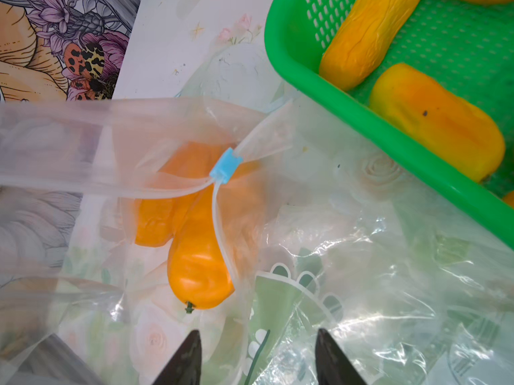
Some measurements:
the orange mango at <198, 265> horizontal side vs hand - Left.
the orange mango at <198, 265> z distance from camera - 176mm.
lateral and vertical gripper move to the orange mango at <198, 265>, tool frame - Left by 47mm, then down by 26mm.
